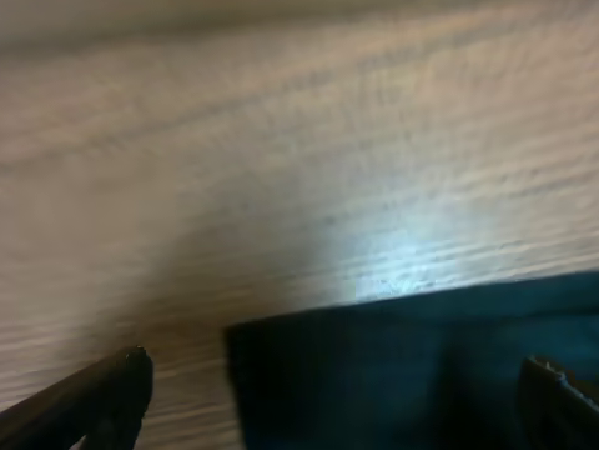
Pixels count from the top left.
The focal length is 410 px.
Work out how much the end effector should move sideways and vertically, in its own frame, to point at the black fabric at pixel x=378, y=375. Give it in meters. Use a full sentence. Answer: It's 0.015 meters right and 0.032 meters down in the gripper's frame.
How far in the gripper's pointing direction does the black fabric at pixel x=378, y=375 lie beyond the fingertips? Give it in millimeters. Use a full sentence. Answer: Ignoring sideways offset, the black fabric at pixel x=378, y=375 is ahead of the fingertips along the gripper's axis by 28 millimeters.
